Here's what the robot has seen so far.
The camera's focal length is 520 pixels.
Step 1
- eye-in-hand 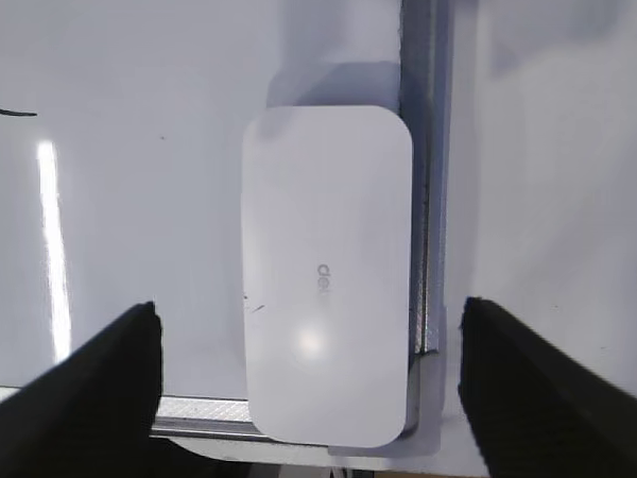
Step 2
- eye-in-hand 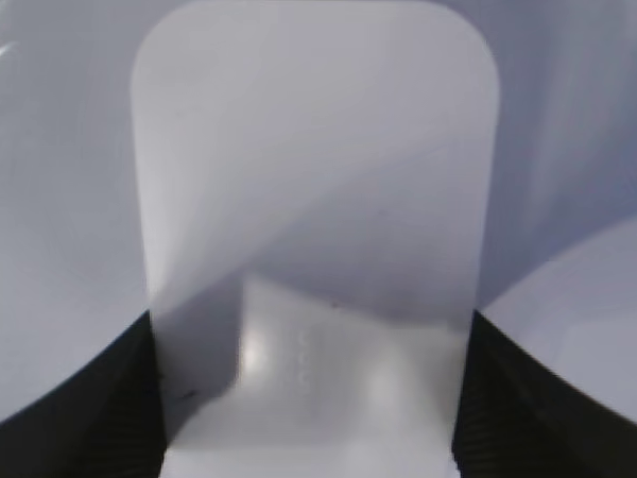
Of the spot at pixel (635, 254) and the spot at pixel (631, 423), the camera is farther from the spot at pixel (635, 254).
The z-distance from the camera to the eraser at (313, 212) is 9.3 cm.
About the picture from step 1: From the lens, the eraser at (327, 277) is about 18.5 cm away.
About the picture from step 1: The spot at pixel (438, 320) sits 21.8 cm from the camera.
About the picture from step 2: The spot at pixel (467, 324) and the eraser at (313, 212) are 3.9 cm apart.
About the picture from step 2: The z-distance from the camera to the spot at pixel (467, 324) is 10.4 cm.
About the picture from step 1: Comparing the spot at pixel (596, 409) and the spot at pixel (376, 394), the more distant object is the spot at pixel (376, 394).
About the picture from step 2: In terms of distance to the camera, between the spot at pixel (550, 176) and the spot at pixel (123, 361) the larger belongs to the spot at pixel (550, 176).
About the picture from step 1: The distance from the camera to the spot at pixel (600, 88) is 20.0 cm.
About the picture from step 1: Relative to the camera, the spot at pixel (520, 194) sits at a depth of 21.2 cm.
